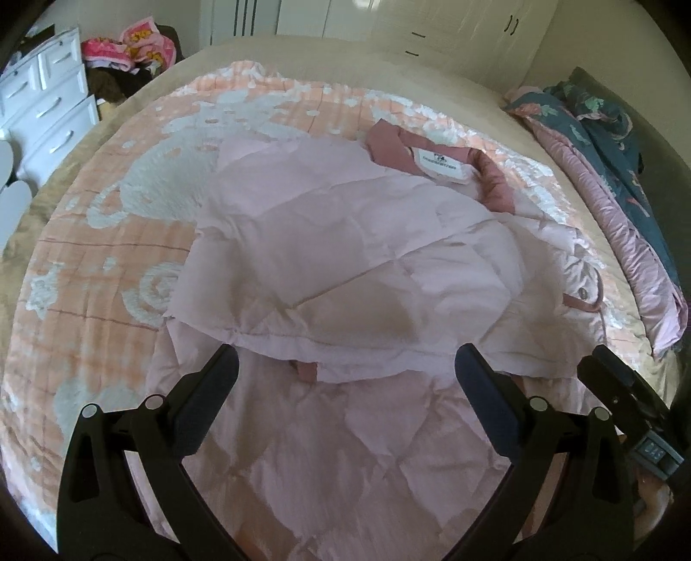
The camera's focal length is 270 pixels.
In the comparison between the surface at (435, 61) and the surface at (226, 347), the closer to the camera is the surface at (226, 347).
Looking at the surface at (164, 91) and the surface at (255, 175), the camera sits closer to the surface at (255, 175).
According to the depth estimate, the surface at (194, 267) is 153 mm from the camera.
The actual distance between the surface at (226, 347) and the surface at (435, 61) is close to 2694 mm.
